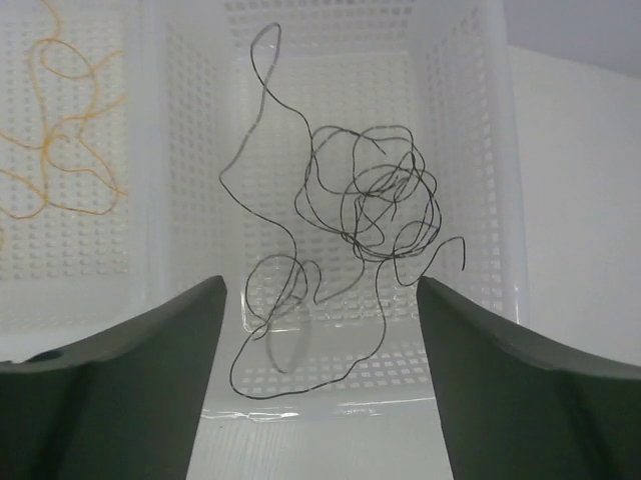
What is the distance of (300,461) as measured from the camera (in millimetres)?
376

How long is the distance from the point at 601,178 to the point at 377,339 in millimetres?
296

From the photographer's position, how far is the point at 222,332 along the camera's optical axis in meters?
0.381

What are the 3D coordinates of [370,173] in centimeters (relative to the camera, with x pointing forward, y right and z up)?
(39.1, 4.8, 7.2)

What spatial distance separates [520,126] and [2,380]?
457mm

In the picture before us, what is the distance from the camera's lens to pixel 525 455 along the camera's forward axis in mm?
73

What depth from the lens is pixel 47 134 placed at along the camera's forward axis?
38.6 centimetres

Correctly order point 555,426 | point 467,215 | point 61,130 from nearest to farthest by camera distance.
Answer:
point 555,426, point 467,215, point 61,130

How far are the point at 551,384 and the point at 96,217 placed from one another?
41.6cm

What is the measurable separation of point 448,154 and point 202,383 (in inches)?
12.61

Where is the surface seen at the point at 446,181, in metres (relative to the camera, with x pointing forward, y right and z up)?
(0.376, 0.120, 0.062)

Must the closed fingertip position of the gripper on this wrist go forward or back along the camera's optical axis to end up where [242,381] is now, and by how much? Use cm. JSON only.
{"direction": "forward", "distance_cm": 17.4}

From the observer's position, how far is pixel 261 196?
15.19 inches

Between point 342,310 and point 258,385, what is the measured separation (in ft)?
0.351

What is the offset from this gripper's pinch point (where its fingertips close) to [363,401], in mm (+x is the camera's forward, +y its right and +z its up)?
(144, 33, -100)

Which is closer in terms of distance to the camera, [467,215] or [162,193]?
[162,193]

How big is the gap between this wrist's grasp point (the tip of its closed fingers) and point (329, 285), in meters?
0.234

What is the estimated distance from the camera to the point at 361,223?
38.7 cm

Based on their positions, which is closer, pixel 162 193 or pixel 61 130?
pixel 162 193

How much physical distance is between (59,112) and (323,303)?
12.81 inches

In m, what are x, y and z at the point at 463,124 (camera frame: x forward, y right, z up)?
(0.350, 0.128, 0.109)

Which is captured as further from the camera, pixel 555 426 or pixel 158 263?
pixel 158 263

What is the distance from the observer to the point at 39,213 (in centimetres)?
38.3

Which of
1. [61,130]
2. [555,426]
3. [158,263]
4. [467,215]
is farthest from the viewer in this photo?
[61,130]

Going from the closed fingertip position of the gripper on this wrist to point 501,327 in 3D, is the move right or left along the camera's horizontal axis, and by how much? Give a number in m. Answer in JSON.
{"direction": "right", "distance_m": 0.046}

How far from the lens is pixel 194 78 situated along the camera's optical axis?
12.80 inches

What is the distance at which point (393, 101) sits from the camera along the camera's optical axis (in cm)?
39.6
